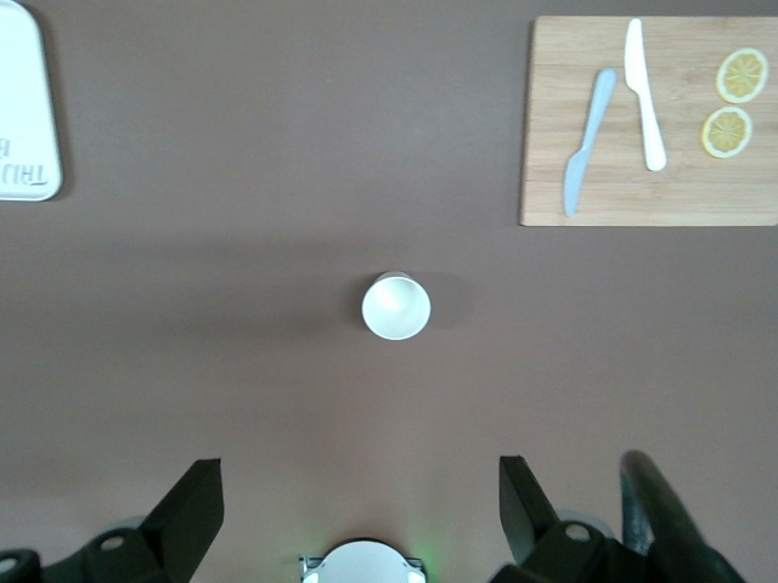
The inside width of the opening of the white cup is 6.8cm.
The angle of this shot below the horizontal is 76 degrees.
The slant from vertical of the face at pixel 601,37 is 89 degrees.
